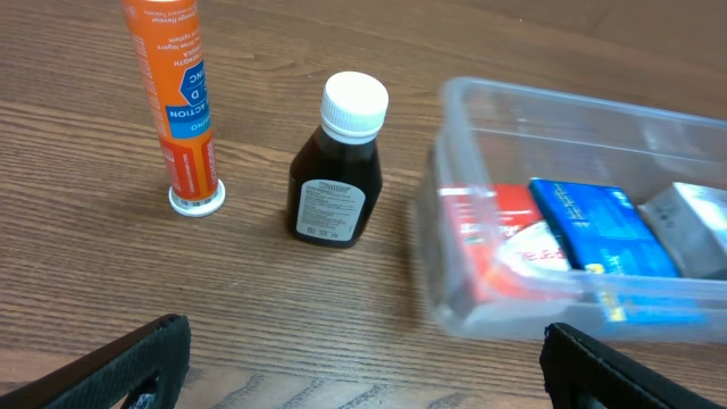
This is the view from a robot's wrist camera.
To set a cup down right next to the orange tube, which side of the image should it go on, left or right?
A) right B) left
B) left
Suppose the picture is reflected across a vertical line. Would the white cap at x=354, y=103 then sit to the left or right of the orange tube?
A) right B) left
B) left
